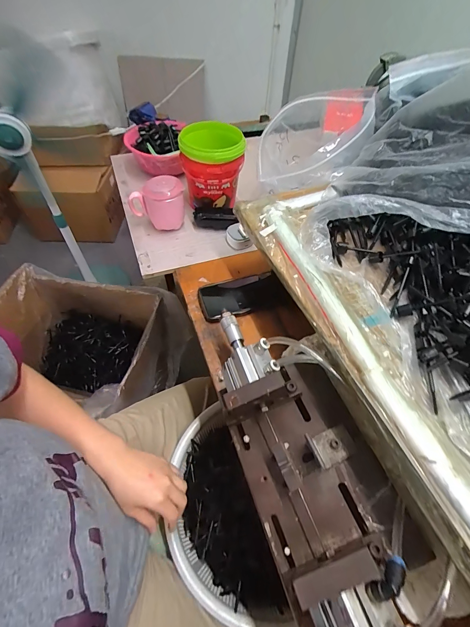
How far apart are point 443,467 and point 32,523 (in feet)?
1.060

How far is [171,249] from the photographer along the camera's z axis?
2.097ft

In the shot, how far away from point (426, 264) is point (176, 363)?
0.689m

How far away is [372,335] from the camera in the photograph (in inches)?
13.85

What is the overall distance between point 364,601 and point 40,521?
0.864ft

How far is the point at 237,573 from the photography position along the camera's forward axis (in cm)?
48.9

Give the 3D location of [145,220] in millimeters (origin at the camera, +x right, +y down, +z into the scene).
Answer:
(-202, -209, 686)

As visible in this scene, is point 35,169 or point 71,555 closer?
point 71,555

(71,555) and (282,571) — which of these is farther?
(282,571)

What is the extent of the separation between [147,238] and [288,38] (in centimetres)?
147.3

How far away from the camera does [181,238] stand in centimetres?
66.1

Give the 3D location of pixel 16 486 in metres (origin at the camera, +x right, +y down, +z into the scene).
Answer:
(-0.154, 0.122, 0.215)

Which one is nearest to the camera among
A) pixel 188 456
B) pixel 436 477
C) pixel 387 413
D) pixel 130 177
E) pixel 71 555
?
pixel 71 555

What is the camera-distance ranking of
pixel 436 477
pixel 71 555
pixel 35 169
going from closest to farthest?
pixel 71 555
pixel 436 477
pixel 35 169

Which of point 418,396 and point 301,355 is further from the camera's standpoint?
point 301,355

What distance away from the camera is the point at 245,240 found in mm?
631

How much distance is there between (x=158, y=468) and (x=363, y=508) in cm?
26.0

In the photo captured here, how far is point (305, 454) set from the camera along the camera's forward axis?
1.205 feet

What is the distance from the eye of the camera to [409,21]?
0.950 m

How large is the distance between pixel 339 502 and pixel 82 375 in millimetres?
970

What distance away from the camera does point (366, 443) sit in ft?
1.145

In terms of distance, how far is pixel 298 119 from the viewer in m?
0.940

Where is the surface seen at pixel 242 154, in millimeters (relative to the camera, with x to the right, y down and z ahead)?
(15, -314, 603)
